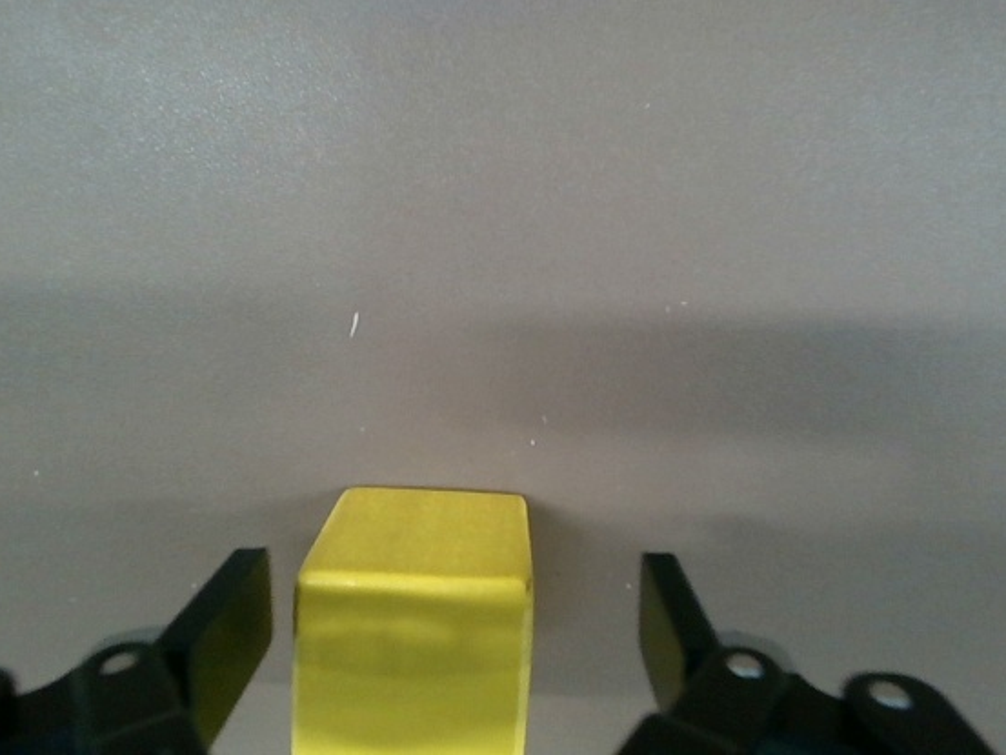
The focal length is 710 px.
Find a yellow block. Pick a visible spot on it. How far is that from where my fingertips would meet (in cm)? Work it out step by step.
Where the fingertips would meet: pixel (462, 577), depth ~ 16.4 cm
Yellow block: pixel (413, 617), depth ~ 14.6 cm
Forward = object depth - fingertip depth = 14.6 - 16.4 = -1.8 cm
Right of the fingertips ~ -0.9 cm
Down from the fingertips ~ 0.2 cm
Distance = sqrt(forward**2 + right**2 + down**2) = sqrt((-1.8)**2 + (-0.9)**2 + 0.2**2) = 2.0 cm
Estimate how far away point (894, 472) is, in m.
0.190
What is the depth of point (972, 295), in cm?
18.3
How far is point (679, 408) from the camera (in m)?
0.188
